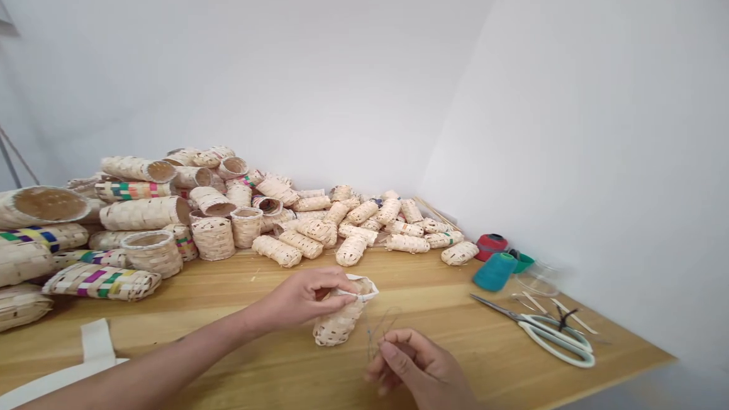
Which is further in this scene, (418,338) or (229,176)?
(229,176)

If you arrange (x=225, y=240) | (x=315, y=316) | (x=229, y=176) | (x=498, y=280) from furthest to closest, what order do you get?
(x=229, y=176)
(x=498, y=280)
(x=225, y=240)
(x=315, y=316)

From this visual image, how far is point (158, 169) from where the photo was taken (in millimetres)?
406

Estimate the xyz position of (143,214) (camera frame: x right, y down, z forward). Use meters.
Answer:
(-0.417, 0.025, 0.338)

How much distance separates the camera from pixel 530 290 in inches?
18.88

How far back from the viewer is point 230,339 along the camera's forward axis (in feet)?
0.568

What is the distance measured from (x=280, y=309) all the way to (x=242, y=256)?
0.287 meters

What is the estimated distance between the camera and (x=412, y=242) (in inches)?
20.85

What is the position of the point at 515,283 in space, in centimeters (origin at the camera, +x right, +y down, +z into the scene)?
(35.7, 24.8, 49.9)

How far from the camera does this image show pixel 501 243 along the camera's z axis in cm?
55.6

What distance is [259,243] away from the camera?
16.31 inches

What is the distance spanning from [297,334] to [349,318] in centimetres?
8.4

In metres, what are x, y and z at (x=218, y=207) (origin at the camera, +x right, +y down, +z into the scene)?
(-0.351, 0.010, 0.446)

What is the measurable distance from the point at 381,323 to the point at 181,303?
0.312 meters

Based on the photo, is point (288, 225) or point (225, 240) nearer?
point (225, 240)

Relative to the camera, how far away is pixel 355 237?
498mm

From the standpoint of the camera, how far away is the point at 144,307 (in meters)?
0.252

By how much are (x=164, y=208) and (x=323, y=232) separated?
31.5 centimetres

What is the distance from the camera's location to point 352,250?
0.441 meters

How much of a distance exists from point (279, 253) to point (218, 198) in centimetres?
20.7

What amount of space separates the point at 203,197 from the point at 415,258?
53.2 centimetres

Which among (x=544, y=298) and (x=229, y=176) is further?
(x=229, y=176)

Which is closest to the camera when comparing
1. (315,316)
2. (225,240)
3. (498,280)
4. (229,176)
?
(315,316)
